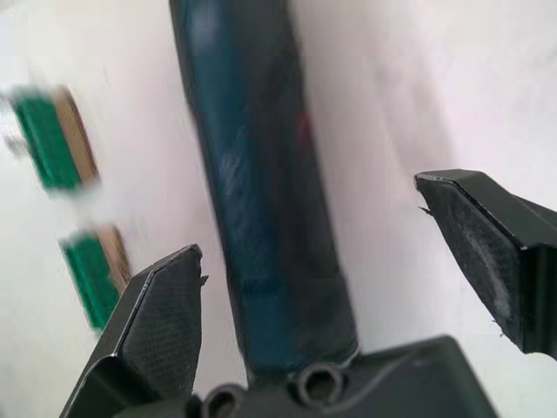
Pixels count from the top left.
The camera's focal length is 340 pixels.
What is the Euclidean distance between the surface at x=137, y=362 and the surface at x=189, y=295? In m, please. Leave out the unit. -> 0.027
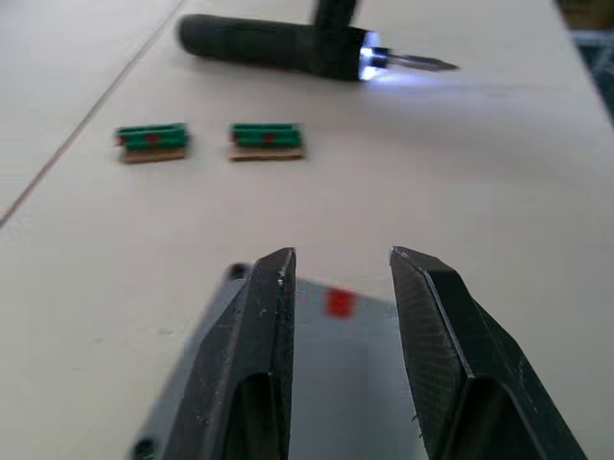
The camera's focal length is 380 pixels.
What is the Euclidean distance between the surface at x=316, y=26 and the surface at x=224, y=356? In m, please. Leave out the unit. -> 0.271
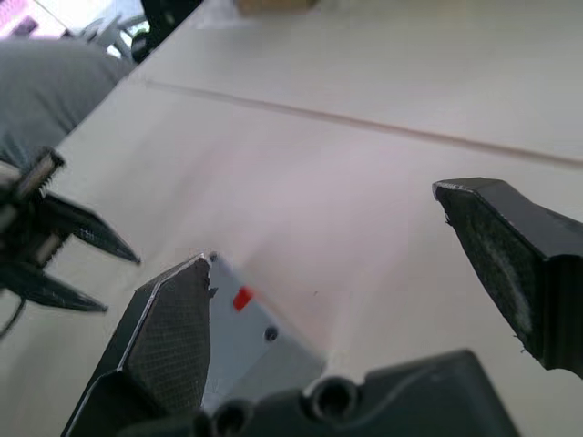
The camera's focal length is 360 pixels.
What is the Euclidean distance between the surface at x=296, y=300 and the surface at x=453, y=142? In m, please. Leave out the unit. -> 0.151
